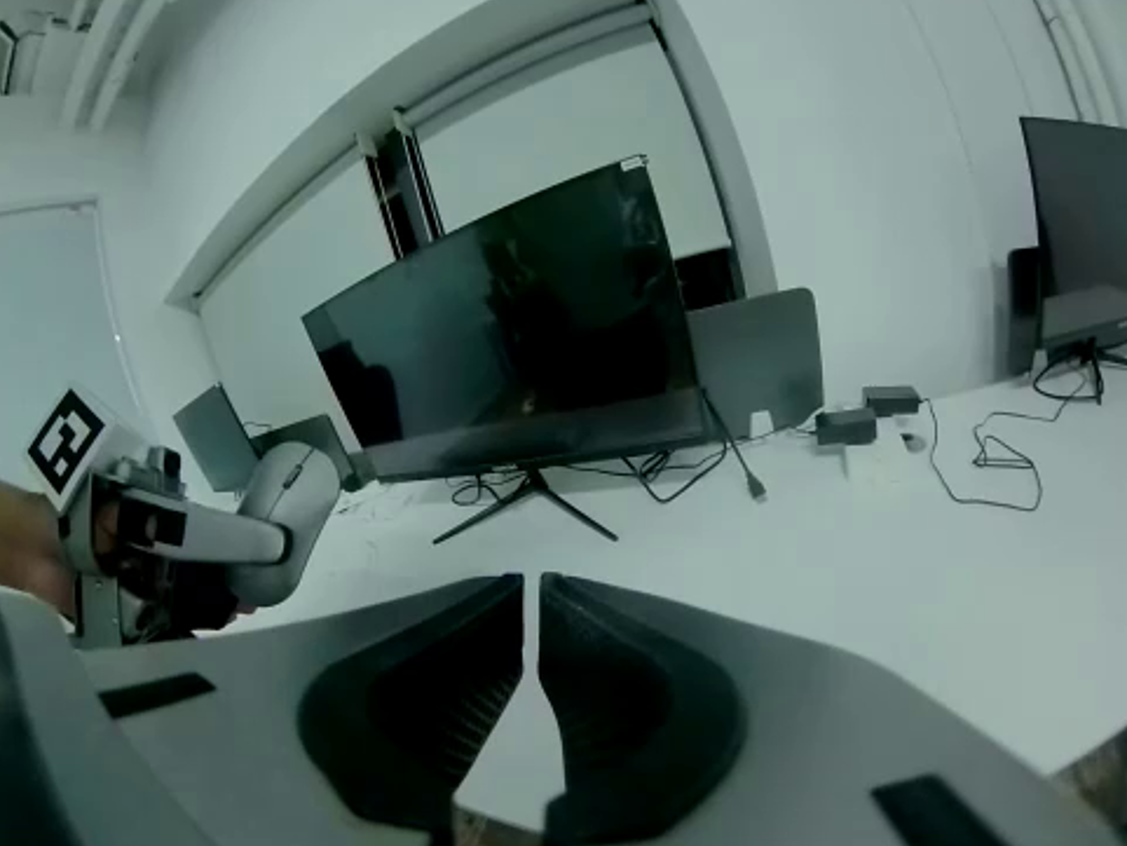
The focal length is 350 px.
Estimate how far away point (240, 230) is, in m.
1.005
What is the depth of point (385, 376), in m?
0.562
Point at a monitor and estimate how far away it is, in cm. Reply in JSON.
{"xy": [530, 340], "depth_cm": 45.9}
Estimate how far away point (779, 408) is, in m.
0.543
